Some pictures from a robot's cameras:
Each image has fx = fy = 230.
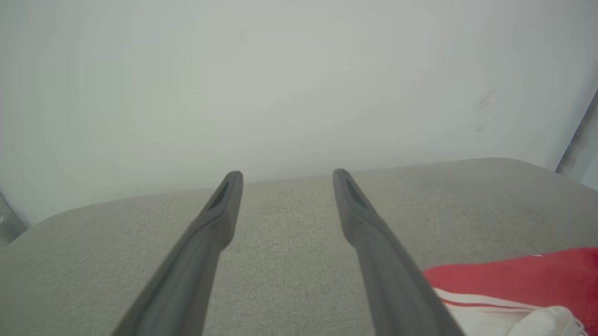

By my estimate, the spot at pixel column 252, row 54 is 52 cm from the camera.
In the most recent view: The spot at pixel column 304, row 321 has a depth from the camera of 22 cm.
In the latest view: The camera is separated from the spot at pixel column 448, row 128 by 70 cm.
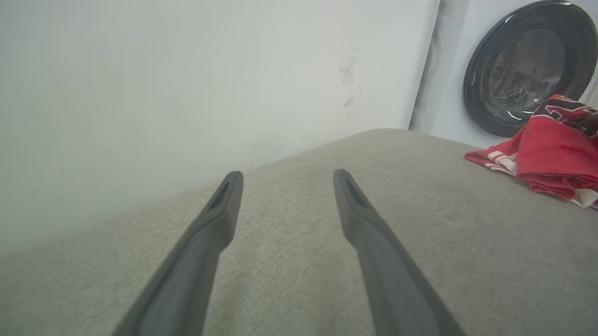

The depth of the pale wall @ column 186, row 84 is 38 cm.
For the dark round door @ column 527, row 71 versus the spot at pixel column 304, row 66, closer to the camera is the spot at pixel column 304, row 66.
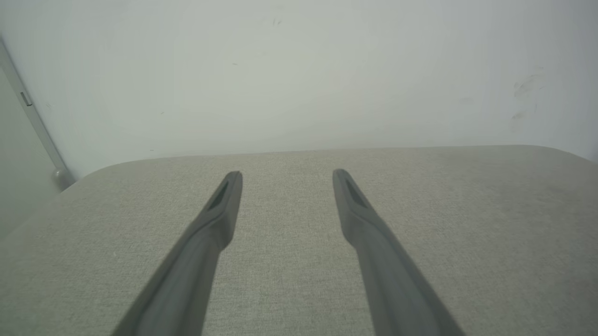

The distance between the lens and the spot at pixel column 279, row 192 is 35 cm.
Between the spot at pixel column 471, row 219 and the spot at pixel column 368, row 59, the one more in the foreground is the spot at pixel column 471, row 219.
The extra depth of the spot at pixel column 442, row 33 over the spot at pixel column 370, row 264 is 49 cm.
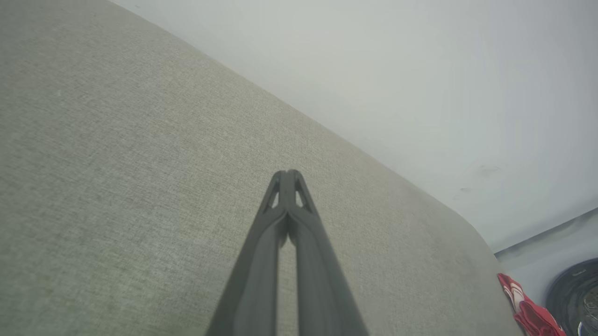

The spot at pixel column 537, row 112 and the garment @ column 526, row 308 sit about 53 cm from each other.
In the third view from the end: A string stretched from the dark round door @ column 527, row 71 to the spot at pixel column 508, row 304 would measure 96 cm.
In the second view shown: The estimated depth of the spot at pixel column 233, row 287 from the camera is 15 cm.
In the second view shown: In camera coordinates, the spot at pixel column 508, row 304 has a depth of 14 cm.
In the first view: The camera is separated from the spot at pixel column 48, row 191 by 56 cm.
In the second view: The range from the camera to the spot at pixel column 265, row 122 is 51 cm.
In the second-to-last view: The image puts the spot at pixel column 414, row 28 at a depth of 55 cm.
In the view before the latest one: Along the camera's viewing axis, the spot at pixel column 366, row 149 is 49 cm out.
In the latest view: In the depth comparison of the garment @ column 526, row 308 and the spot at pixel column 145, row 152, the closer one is the spot at pixel column 145, row 152.
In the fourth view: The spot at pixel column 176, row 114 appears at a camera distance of 25 cm.
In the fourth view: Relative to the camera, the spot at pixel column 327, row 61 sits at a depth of 57 cm.
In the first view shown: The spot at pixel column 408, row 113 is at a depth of 66 cm.
